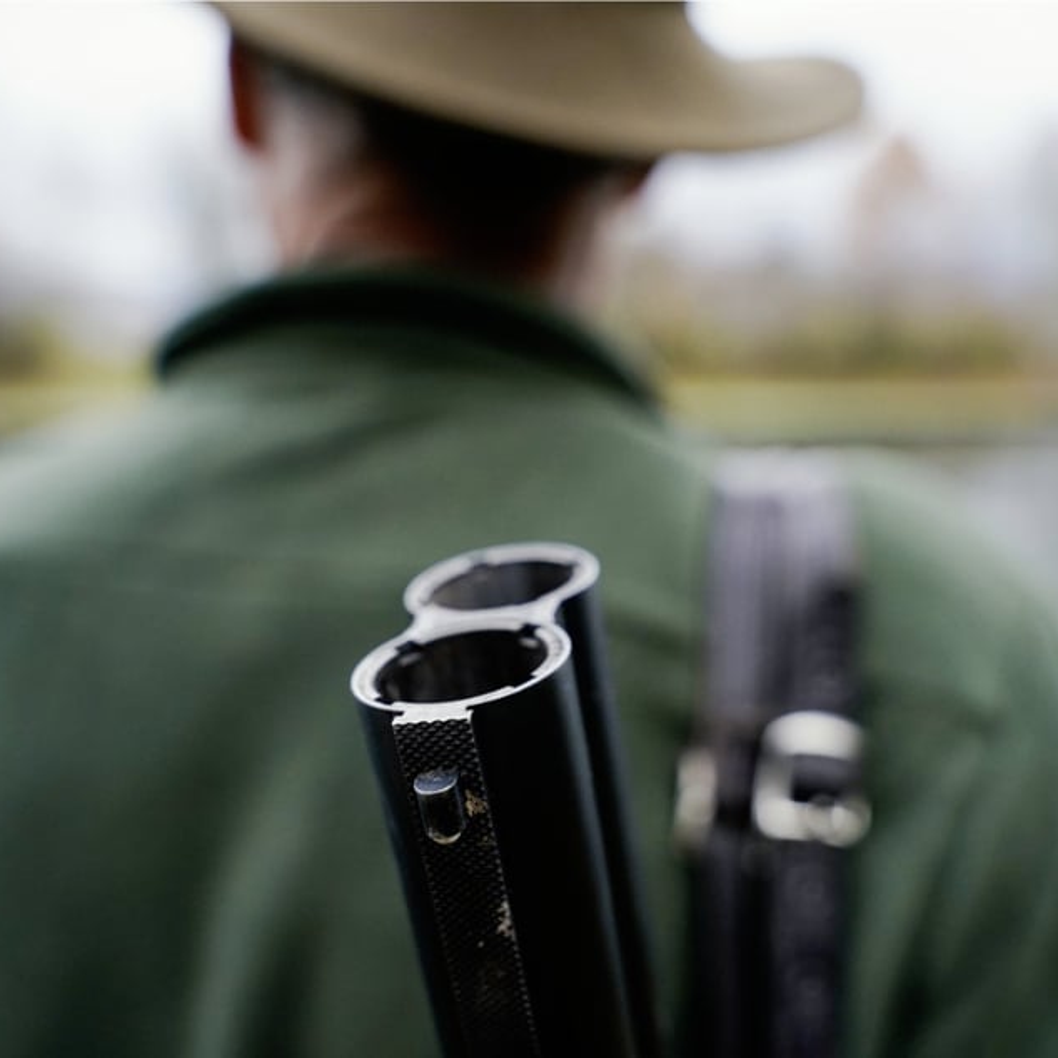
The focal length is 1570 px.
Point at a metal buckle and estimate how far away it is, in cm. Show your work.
Pixel: (780, 781)
Opposite edges: (798, 713), (816, 841)
Size in pixels = sqrt((816 - 798)**2 + (841 - 713)**2) = 129 px
Real size ~ 3.9 cm
Distance from the camera = focal length * real size / size in pixels = 1570 * 3.9 / 129 = 47.5 cm
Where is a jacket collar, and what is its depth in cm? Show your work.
Pixel: (401, 311)
Opposite edges: (191, 316), (651, 391)
Size in pixels = sqrt((651 - 191)**2 + (391 - 316)**2) = 466 px
Real size ~ 16.6 cm
Distance from the camera = focal length * real size / size in pixels = 1570 * 16.6 / 466 = 55.9 cm
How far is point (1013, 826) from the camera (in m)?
0.488
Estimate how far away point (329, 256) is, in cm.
56.6
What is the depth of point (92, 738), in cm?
50.6
